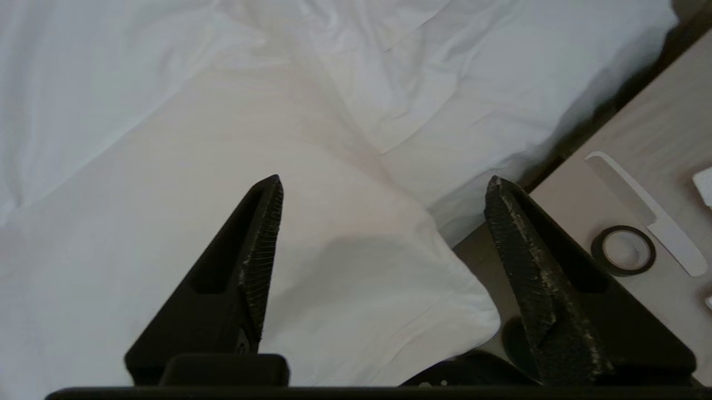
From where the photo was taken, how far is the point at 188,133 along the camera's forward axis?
364 millimetres

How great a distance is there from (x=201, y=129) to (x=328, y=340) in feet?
0.787

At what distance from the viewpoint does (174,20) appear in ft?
1.377

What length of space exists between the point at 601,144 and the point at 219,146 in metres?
0.430

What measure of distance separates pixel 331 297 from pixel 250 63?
27.8cm

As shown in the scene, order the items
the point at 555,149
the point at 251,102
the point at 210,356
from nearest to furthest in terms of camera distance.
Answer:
the point at 210,356
the point at 251,102
the point at 555,149

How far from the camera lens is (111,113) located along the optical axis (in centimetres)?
40.7

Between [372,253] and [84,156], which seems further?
[84,156]

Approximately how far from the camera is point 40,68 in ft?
1.324

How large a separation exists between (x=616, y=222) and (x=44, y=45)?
0.670 meters

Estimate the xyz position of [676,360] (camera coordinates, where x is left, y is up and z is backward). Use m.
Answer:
(-0.056, -0.027, -0.062)

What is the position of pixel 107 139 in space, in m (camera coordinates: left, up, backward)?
(0.279, 0.070, -0.401)

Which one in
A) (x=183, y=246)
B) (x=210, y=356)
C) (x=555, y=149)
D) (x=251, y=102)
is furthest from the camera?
(x=555, y=149)

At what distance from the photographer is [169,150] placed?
35.6cm

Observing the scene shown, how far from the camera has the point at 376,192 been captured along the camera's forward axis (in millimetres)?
329

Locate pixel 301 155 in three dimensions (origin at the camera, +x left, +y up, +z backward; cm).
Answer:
(5.2, 4.4, -34.1)

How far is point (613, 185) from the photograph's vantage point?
1.348ft

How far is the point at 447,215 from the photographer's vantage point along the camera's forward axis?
45.4cm

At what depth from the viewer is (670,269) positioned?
1.248 feet

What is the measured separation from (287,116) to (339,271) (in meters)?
0.168

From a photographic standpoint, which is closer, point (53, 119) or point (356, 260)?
point (356, 260)

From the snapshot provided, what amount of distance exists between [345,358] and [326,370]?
0.059ft
